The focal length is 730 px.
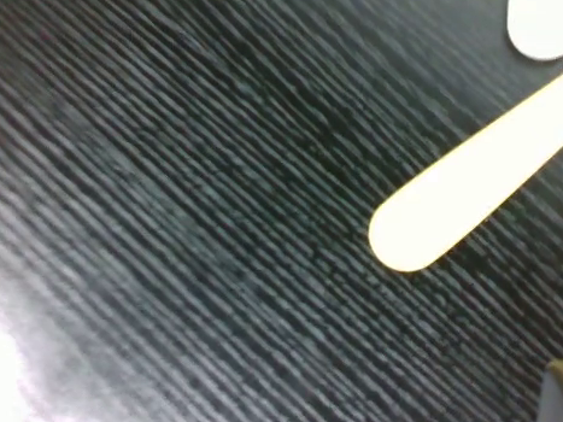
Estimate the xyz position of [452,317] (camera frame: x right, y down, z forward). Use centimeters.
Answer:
(5.3, 3.3, 22.4)

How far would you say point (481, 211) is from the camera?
22.2cm

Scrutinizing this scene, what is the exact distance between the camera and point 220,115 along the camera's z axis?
0.788ft

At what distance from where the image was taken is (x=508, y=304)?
0.22 m

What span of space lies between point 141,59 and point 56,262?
0.238ft

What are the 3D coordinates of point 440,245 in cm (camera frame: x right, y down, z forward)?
(4.9, 1.1, 22.3)

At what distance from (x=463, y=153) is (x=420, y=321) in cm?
5.4

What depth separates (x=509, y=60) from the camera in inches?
9.01

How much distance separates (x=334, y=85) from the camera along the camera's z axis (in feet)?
0.77

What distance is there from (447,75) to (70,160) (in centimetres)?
12.6

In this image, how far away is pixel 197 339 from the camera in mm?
234

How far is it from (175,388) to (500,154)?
126 mm

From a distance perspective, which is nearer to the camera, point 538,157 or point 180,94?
point 538,157

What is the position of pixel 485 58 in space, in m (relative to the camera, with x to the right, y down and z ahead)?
(0.064, -0.048, 0.230)

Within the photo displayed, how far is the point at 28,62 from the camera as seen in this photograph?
25.2 centimetres

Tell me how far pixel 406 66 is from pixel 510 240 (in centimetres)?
6.4

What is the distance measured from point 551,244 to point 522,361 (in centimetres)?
3.7

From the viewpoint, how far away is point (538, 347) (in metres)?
0.22

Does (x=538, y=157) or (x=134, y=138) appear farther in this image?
(x=134, y=138)

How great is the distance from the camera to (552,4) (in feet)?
0.75
